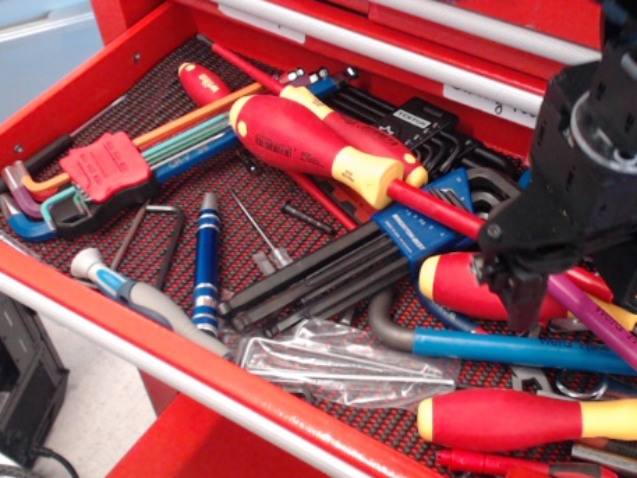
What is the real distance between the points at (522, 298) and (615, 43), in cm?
11.2
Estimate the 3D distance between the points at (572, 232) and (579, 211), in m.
0.009
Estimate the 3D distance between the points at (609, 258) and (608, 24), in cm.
14.4
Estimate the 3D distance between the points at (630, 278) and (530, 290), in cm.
6.8
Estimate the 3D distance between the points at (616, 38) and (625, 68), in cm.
1.1
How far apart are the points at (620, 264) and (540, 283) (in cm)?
6.8
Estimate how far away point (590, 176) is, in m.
0.301
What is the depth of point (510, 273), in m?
0.326
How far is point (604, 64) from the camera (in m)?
0.276
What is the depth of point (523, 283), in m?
0.323
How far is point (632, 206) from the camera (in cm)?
31.6
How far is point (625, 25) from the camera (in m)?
0.281
